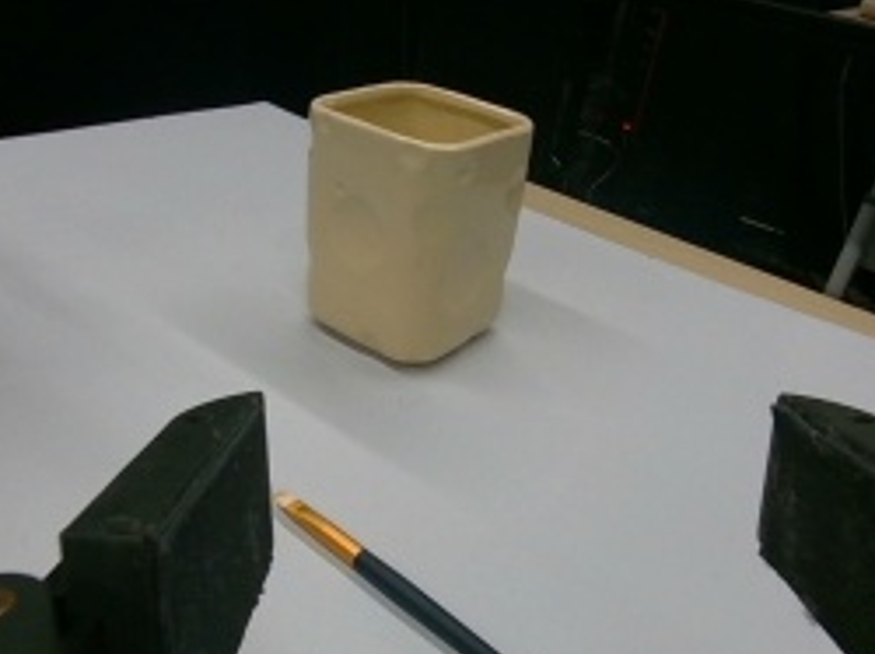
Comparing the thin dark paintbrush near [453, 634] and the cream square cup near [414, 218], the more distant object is the cream square cup.
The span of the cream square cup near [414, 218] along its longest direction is 14.0 centimetres.
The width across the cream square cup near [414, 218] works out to 9.6 centimetres.
